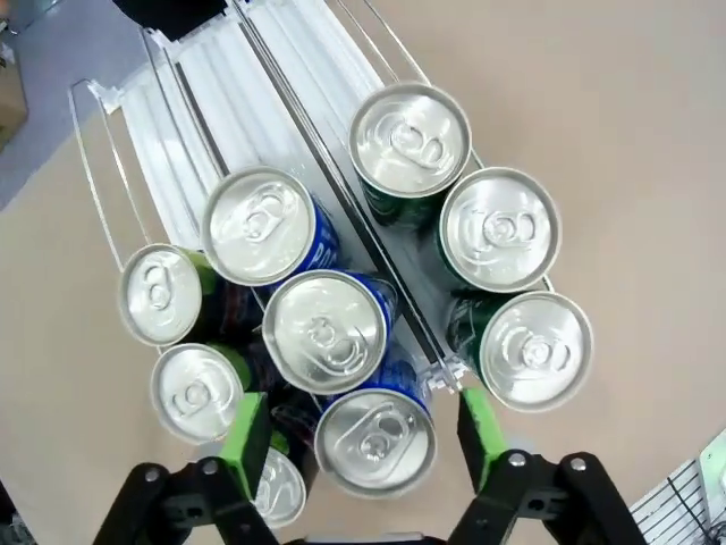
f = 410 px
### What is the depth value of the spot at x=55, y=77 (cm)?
33 cm

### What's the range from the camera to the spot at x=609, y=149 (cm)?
29 cm

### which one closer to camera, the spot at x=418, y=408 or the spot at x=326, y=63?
the spot at x=418, y=408

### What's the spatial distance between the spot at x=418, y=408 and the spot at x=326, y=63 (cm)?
28 cm

